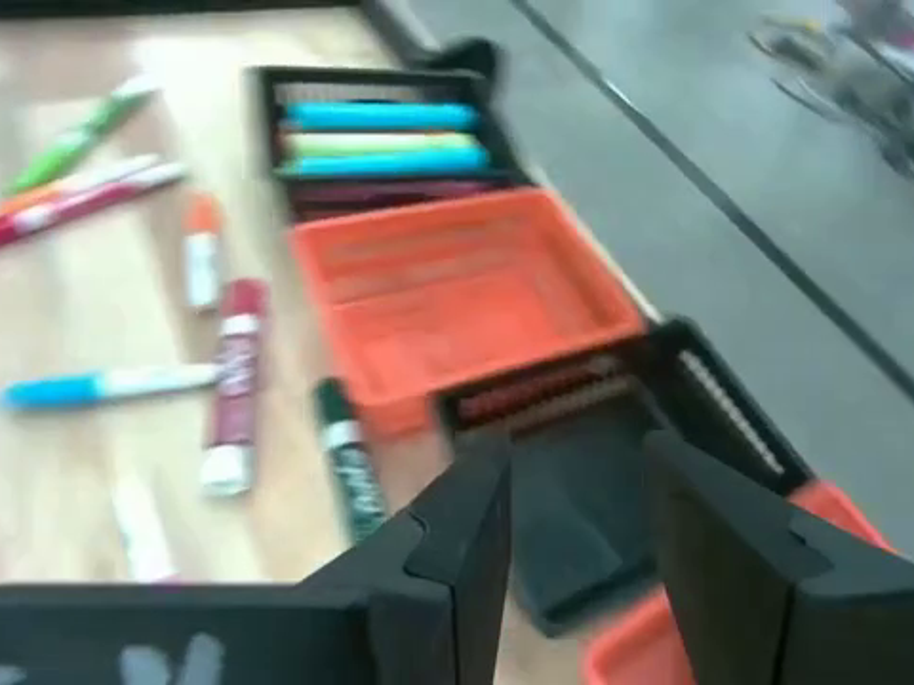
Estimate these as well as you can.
**Cropping away the upper part of the picture bit by bit, which of the red marker @ 10,227 or the blue-capped marker @ 86,389 is the last to remain?**
the blue-capped marker

**To close up the packing gap between the gripper and the blue-capped marker @ 86,389, which direction should the blue-capped marker @ 86,389 be pushed, as seen from the camera, right or left?**
right

